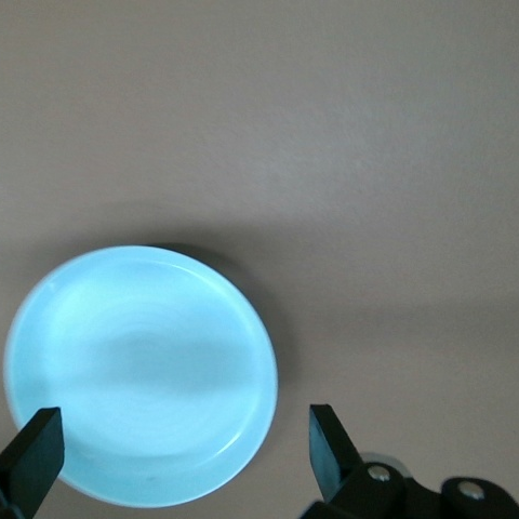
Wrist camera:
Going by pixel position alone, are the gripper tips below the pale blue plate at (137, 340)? Yes.
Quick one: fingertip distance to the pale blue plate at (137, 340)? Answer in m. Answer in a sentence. Distance is 0.144 m.
